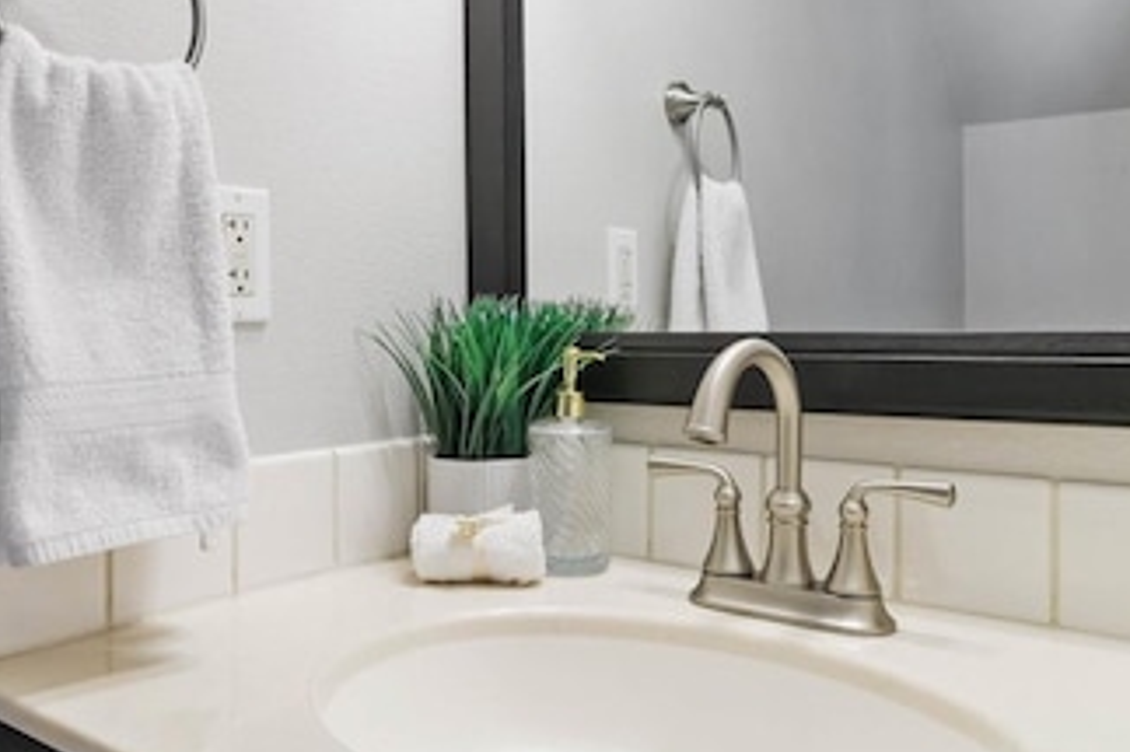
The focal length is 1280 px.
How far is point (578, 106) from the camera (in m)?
1.15
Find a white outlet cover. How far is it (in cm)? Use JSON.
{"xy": [246, 253], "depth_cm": 95.7}
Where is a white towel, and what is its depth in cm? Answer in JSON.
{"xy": [92, 316], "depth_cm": 78.3}
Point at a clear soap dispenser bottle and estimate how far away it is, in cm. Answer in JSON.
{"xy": [575, 480], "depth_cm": 101.4}
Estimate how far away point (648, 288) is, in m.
1.11
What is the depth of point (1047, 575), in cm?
85.0
